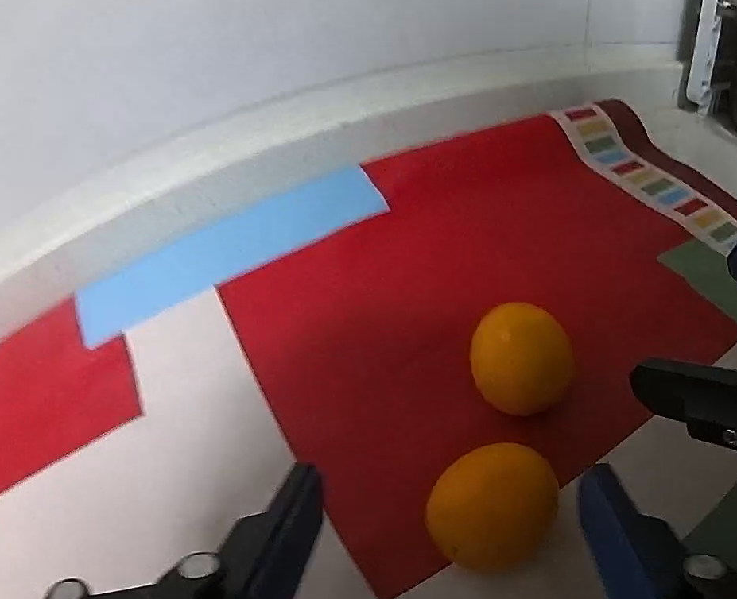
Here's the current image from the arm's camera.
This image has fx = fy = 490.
which is nearer, point 225,483 or point 612,18
Answer: That's point 225,483.
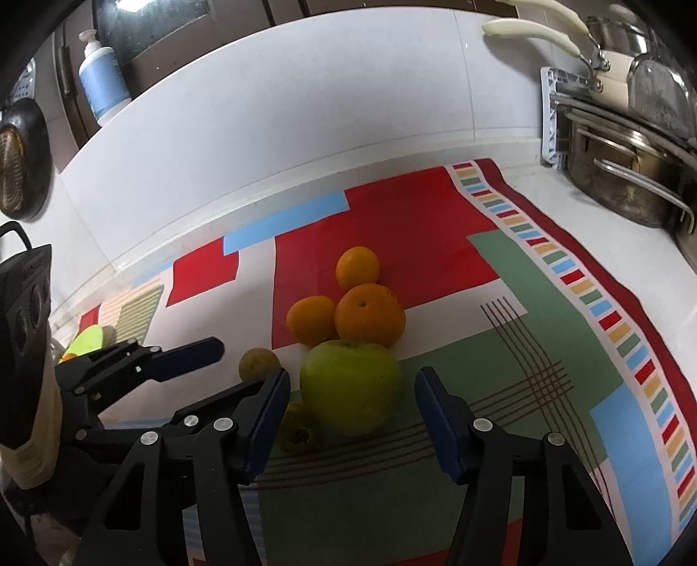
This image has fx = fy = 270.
which is nearer, point 171,345 or point 488,279
Answer: That's point 488,279.
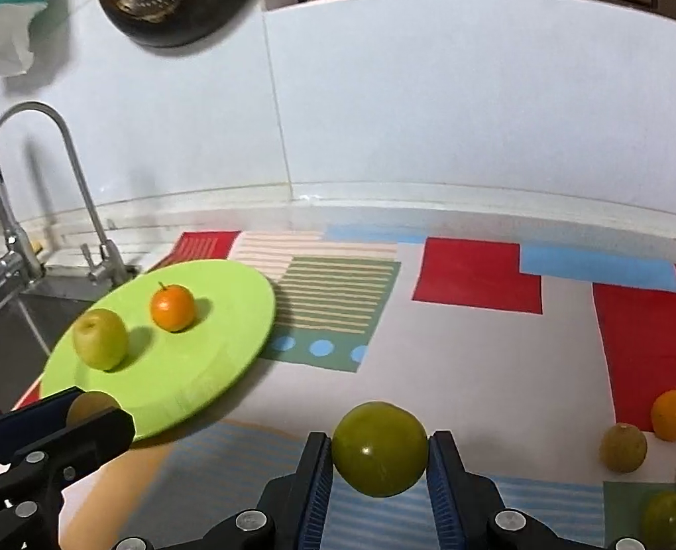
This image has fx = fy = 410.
which is nearer, point 653,458 or point 438,87
Answer: That's point 653,458.
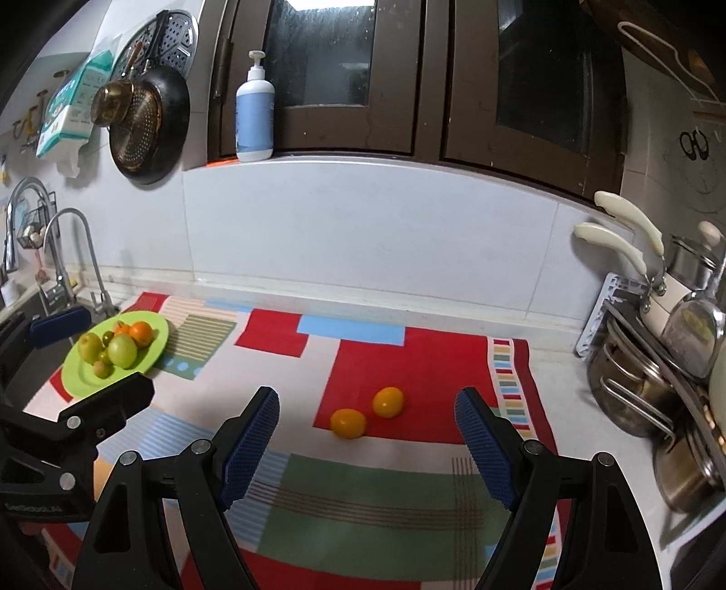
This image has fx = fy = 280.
which is nearer, point 420,478 or point 266,210
Answer: That's point 420,478.
